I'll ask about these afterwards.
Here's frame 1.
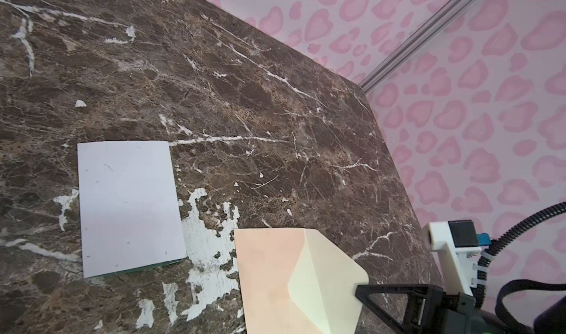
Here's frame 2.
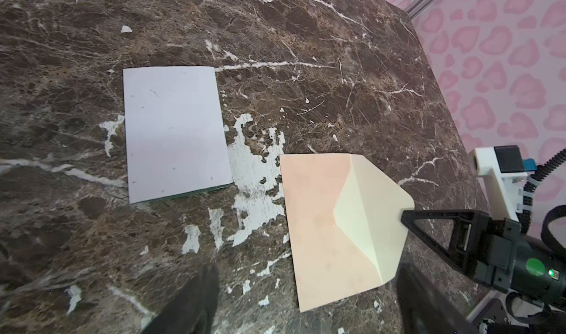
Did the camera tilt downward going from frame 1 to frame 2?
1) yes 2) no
1
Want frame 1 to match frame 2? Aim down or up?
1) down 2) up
1
